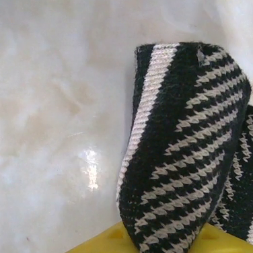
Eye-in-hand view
What lateral offset do the fingertips have to make up to be aligned with the black striped sock at <189, 130>? -> Right 1.1cm.
I'd like the distance from the camera to the black striped sock at <189, 130>. -> 7.7cm.
How far above or below the gripper's pointing line does the black striped sock at <189, 130> sit in the in-hand camera? -> Up 4.1cm.
